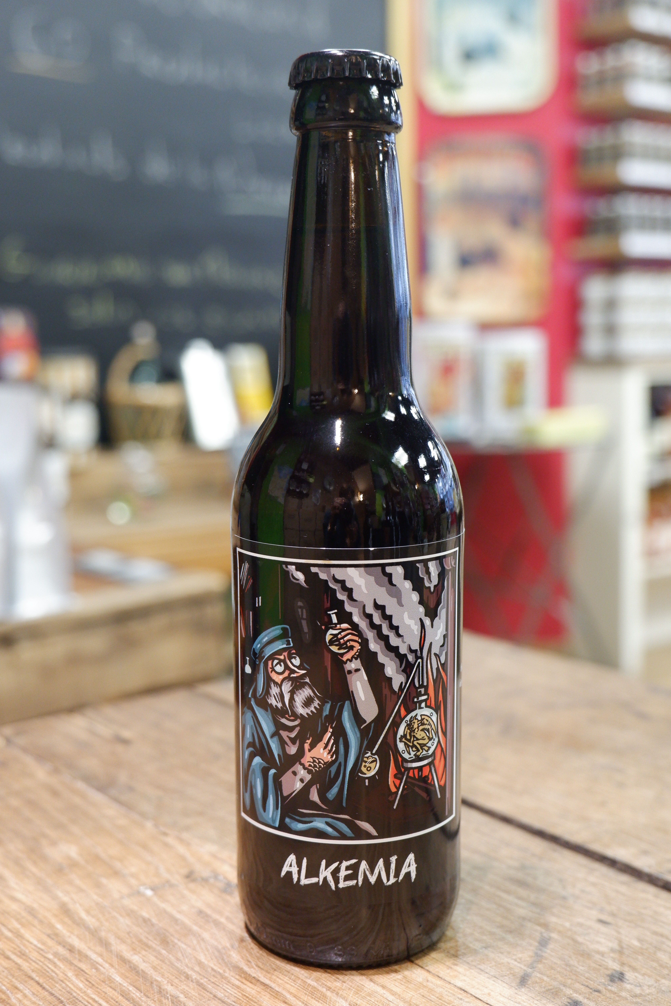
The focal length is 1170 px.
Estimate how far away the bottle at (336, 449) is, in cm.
31.5
